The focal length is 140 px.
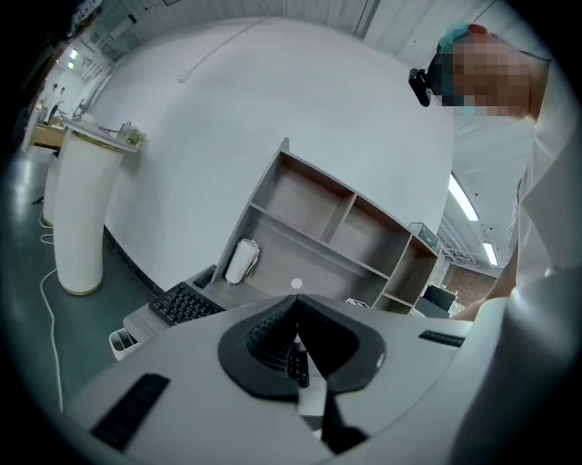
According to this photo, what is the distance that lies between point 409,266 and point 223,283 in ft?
3.17

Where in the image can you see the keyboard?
(183, 304)

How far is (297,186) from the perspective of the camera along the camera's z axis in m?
0.59

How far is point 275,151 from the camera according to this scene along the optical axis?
572 millimetres

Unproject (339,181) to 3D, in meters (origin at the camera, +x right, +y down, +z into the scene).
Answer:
(0.171, -0.183, 0.467)

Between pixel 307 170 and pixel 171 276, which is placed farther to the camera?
pixel 171 276

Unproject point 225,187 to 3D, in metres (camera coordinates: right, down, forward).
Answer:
(-0.312, -0.204, 0.584)

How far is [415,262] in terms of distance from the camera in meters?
0.63

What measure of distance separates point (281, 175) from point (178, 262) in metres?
0.71

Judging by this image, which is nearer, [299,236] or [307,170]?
[307,170]

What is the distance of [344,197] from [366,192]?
0.14m

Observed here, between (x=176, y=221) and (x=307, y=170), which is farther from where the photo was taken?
(x=176, y=221)

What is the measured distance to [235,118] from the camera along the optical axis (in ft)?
1.81

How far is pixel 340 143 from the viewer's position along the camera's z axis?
571 millimetres

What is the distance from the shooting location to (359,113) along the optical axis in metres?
0.55

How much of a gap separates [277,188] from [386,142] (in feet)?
2.08

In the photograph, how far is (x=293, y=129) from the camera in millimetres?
563

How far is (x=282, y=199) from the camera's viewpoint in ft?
1.96
